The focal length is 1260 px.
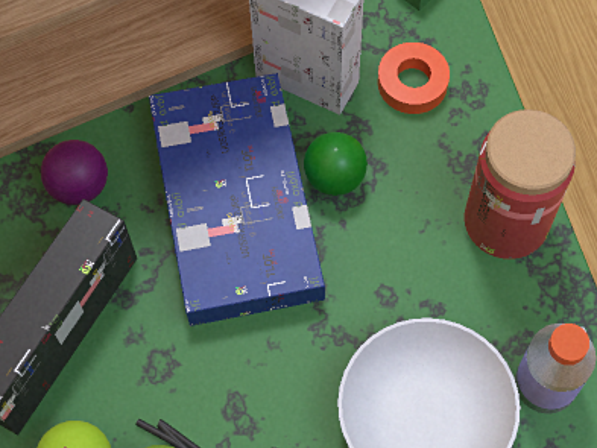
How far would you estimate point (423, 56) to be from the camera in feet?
3.846

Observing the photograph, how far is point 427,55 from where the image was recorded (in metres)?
1.173

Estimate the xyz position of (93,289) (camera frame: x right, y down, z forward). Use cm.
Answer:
(-17.0, 5.4, 105.0)

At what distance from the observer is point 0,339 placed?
99.8 cm

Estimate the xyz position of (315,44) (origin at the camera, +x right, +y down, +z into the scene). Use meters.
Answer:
(0.014, -0.154, 1.078)

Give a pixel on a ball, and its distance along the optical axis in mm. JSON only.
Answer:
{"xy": [334, 163], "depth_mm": 1090}

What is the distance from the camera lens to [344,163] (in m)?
1.091

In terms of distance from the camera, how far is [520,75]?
215.1cm

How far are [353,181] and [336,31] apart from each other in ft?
0.451

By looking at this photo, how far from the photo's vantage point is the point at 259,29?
1.104 metres

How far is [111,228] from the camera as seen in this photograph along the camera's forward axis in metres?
1.034

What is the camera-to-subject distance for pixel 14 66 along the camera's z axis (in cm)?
117.6
